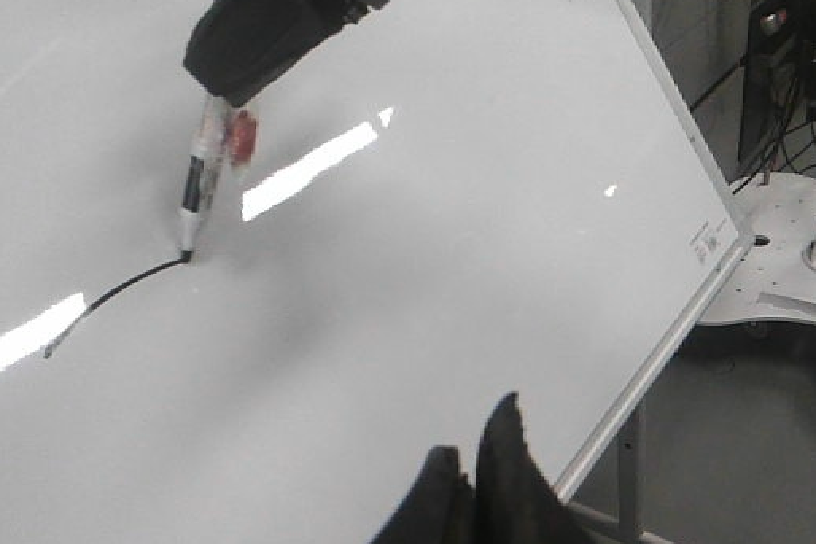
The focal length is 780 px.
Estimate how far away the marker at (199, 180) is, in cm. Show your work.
True size ~ 8.6 cm
Endpoints: (181, 255), (220, 99)
Size in the image = sqrt((220 - 181)**2 + (255 - 99)**2) = 161 px
Distance from the camera = focal length * true size / size in the image = 780 * 8.6 / 161 = 41.7 cm
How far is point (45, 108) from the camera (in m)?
0.387
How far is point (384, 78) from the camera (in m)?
0.511
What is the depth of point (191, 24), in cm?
44.0
